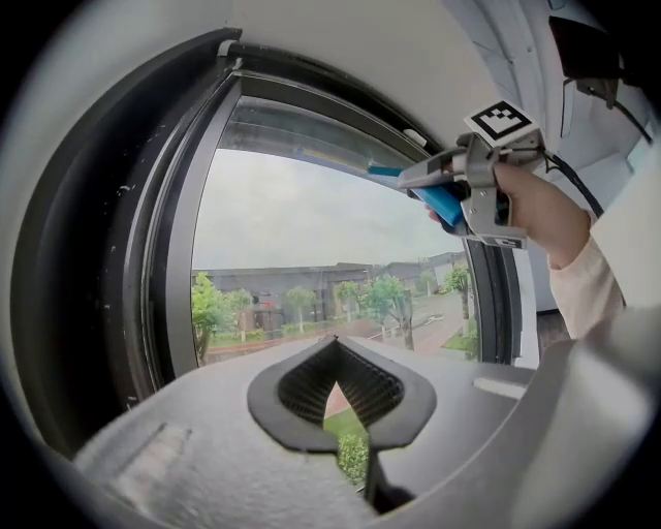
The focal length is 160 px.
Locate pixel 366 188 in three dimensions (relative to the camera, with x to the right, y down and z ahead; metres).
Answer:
(0.074, -0.160, 0.322)

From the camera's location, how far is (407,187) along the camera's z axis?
0.200 metres

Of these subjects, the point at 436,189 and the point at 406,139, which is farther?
the point at 406,139

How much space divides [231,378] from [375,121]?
15.72 inches

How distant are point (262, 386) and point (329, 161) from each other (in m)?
0.345

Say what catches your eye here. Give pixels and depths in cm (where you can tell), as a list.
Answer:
- pane (301, 228)
- squeegee (446, 204): 16.3 cm

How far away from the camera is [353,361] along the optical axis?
8.1 cm

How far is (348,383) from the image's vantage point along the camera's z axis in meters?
0.085

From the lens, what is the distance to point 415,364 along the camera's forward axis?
0.209 feet

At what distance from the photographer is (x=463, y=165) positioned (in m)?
0.127

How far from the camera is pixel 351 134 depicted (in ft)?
1.033

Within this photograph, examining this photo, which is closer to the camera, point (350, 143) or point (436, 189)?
point (436, 189)

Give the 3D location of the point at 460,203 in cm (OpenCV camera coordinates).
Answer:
(15.7, -7.2, 15.4)

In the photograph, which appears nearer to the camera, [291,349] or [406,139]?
[291,349]

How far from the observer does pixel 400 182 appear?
8.08 inches

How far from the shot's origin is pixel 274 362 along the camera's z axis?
0.227ft

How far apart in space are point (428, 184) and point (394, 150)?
0.307m

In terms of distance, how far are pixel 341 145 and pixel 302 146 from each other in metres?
0.094
